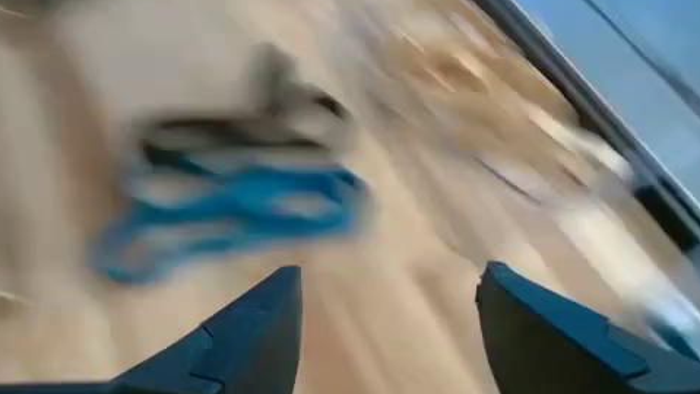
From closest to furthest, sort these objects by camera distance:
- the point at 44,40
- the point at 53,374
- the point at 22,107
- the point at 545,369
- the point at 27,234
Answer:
the point at 545,369 < the point at 53,374 < the point at 27,234 < the point at 22,107 < the point at 44,40

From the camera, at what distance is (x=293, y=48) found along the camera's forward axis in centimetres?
37.7

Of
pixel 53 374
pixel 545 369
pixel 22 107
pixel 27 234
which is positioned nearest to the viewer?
pixel 545 369

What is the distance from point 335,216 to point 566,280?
0.519 feet

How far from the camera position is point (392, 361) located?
0.277 m

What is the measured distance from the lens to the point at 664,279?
31.9 cm

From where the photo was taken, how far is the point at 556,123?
34.2cm

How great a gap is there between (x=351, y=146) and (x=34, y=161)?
8.32 inches

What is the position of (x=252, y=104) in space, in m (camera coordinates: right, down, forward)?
(-0.072, -0.068, 0.348)

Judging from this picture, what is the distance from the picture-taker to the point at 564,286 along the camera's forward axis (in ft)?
1.016

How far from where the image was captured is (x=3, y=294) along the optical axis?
269mm

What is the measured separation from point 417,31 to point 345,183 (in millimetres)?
162

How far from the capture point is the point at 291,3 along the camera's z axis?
39.9cm

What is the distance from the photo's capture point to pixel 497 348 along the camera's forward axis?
92 millimetres

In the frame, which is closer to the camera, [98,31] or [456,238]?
[456,238]

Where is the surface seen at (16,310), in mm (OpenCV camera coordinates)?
(-189, 64, 266)

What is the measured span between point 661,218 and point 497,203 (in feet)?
0.398

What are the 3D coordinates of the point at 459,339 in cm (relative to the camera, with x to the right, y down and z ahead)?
(6.7, 8.6, 28.6)

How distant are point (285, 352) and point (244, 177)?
0.762 ft

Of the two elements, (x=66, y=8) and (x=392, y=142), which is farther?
(x=66, y=8)

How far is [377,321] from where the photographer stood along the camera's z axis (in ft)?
0.939

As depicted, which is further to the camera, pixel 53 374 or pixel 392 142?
pixel 392 142

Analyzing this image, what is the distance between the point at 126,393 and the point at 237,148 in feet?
0.973
